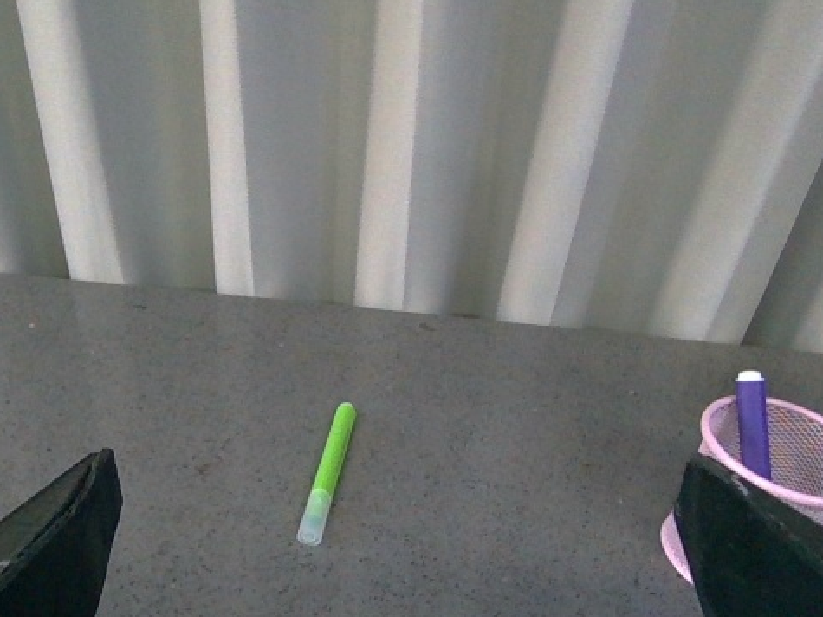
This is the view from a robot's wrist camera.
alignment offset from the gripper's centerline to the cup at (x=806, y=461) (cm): right: 28.7 and down: 21.0
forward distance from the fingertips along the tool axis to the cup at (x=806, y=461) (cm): 25.1
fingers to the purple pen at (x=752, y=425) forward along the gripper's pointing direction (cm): 25.0
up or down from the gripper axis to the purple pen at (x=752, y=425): down
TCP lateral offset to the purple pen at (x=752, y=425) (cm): right: 24.4
